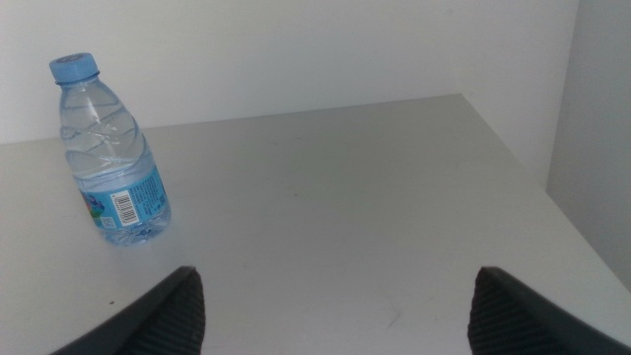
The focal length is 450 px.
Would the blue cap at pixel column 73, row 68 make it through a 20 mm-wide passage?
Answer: no
